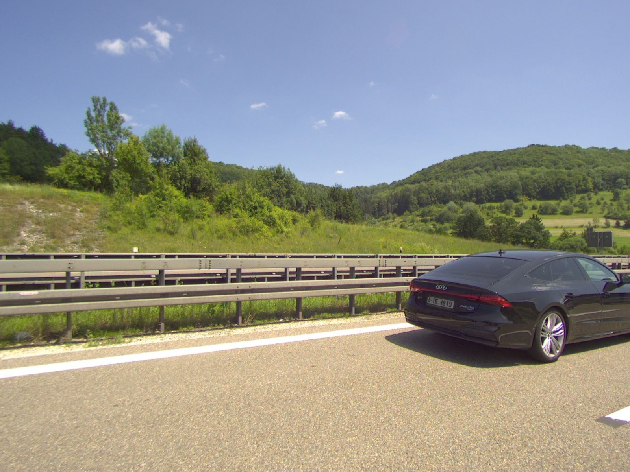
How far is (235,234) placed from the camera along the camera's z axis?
3216 centimetres

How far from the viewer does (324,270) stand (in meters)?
9.85

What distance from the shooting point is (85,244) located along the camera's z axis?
25280 millimetres

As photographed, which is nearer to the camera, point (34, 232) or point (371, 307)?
point (371, 307)

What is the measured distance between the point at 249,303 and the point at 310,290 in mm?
1207

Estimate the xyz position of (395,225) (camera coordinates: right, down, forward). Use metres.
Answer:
(9.12, -1.09, 44.27)

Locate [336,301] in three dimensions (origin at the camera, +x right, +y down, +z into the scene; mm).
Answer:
(496, 1422, 8800)

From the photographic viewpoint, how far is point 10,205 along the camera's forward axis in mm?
27336

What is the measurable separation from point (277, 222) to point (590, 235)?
45559 mm

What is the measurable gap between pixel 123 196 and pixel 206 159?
2088 cm

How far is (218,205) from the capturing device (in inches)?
1411

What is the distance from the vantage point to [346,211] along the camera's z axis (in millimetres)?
76040

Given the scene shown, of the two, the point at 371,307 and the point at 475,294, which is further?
the point at 371,307

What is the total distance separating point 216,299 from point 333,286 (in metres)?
2.43

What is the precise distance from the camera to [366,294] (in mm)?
9391

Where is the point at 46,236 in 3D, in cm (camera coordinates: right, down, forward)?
(-1760, 6, 2512)

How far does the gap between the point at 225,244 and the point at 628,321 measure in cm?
2658

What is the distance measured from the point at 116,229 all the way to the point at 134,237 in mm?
1536

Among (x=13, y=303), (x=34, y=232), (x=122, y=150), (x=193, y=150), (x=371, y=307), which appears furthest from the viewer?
(x=193, y=150)

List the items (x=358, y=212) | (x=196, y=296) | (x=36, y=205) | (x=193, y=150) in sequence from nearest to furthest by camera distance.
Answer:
(x=196, y=296), (x=36, y=205), (x=193, y=150), (x=358, y=212)

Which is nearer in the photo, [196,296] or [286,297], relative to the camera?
[196,296]

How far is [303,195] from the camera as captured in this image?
228 ft

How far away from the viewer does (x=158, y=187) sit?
32.3 m
